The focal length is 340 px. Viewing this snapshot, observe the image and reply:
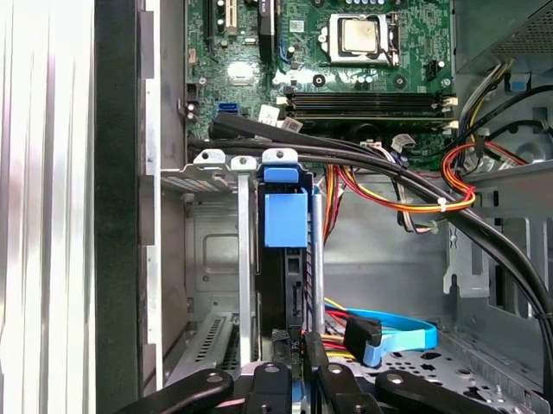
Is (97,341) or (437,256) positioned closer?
(97,341)

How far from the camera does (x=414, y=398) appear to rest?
0.297 ft

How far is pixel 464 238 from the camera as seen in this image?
26.9cm

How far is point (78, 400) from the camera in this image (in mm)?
318

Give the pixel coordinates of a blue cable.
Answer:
(397, 331)

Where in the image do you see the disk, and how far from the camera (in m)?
(285, 221), 0.166 m

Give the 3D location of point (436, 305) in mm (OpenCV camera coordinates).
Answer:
(153, 91, 325)

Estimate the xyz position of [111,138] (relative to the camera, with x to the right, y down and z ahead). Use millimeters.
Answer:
(-72, -32, 148)

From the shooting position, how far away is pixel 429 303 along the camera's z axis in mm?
325

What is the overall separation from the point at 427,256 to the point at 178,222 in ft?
0.767

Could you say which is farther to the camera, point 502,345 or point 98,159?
point 502,345

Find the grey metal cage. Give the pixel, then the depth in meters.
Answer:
[215,250], 0.317 meters

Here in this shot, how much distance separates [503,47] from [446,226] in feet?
0.508

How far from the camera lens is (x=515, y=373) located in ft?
0.732

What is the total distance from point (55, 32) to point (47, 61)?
3.0 centimetres

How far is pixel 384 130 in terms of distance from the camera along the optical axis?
0.296 meters

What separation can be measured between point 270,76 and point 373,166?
13.2 cm

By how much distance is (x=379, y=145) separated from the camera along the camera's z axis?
0.948 ft

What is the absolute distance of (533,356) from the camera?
226 millimetres
